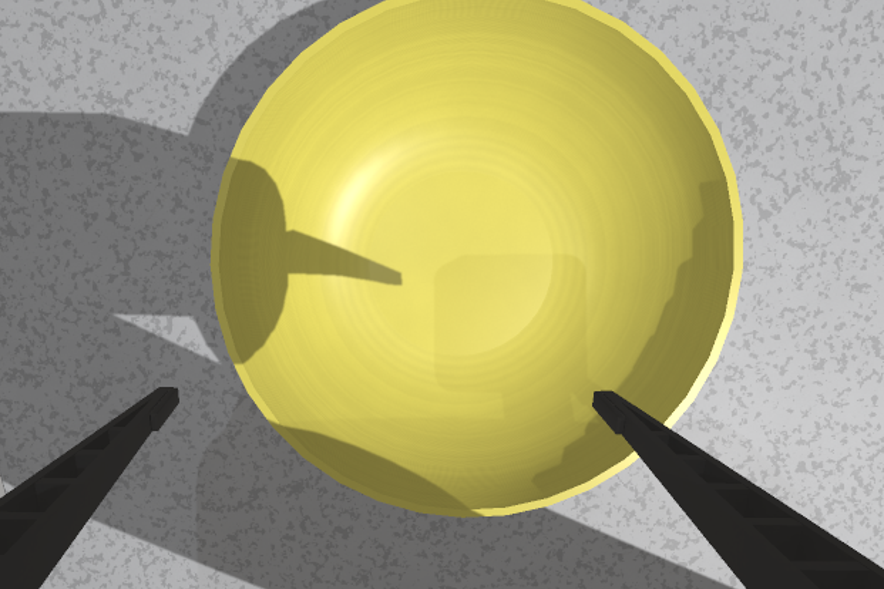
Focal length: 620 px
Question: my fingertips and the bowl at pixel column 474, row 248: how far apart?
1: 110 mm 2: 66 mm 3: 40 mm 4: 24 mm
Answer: 1

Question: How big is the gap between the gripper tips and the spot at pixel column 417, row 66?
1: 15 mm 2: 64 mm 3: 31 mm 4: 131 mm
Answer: 4

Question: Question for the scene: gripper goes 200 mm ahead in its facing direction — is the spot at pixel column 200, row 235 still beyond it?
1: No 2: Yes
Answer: 1

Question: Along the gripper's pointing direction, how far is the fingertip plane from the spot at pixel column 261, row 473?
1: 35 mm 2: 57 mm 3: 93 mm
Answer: 3

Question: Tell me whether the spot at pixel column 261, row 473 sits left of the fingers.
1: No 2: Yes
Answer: 2

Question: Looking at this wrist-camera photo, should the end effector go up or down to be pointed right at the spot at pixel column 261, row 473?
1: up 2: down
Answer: 2

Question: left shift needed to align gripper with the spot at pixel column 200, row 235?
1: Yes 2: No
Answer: 1

